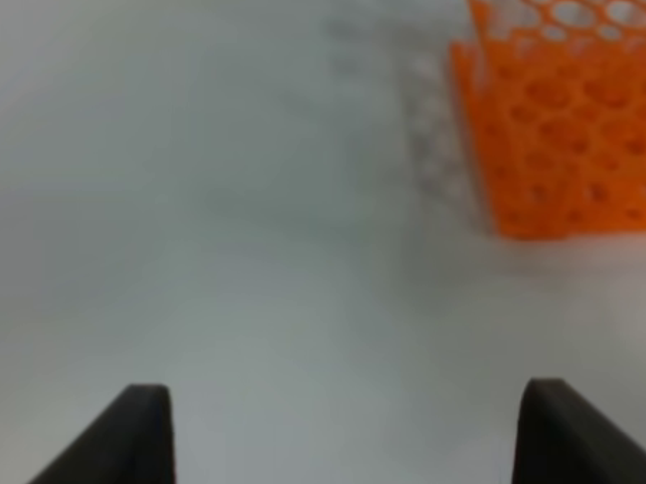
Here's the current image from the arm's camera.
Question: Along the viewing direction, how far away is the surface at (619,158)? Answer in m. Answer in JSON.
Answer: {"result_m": 0.493}

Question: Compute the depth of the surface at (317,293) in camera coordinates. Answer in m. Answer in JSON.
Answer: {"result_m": 0.468}

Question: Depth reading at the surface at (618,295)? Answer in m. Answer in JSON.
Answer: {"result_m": 0.488}

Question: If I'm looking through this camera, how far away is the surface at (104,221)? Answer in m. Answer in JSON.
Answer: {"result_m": 0.482}

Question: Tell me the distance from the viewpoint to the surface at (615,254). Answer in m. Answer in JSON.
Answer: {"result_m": 0.505}

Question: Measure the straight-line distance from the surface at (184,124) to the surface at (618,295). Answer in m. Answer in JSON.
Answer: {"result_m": 0.273}

